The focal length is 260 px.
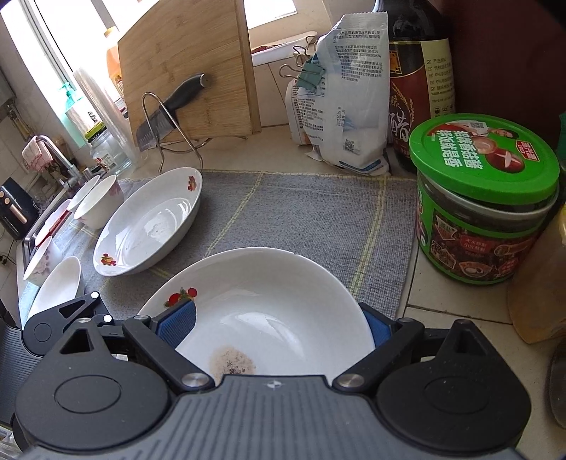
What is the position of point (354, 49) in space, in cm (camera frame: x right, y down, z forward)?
(6.3, -15.3, 16.0)

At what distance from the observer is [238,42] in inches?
8.80

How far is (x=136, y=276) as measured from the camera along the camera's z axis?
27.7 cm

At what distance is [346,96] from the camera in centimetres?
19.7

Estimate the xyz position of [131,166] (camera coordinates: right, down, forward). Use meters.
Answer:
(-0.372, -0.199, 0.595)

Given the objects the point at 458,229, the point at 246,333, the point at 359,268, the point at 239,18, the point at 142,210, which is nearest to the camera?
the point at 458,229

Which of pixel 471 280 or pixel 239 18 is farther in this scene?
pixel 239 18

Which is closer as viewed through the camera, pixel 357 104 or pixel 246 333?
pixel 246 333

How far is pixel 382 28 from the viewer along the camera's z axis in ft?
0.424

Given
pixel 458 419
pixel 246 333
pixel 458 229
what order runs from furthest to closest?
1. pixel 246 333
2. pixel 458 229
3. pixel 458 419

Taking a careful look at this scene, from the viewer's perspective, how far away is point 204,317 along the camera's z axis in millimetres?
170

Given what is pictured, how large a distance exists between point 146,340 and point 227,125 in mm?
283

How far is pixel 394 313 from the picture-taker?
150 millimetres

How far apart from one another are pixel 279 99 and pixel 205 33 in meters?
0.155

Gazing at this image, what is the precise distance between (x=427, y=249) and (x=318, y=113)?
0.538 ft

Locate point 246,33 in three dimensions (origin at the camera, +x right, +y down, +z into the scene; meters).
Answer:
(-0.031, -0.231, 0.223)

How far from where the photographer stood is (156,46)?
30.0 cm

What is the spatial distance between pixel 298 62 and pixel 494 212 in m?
0.281

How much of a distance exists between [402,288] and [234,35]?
295 mm

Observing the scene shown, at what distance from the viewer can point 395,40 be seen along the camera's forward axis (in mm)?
133

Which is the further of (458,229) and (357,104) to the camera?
(357,104)

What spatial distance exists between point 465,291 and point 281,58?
0.340 m

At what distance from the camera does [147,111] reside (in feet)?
1.283
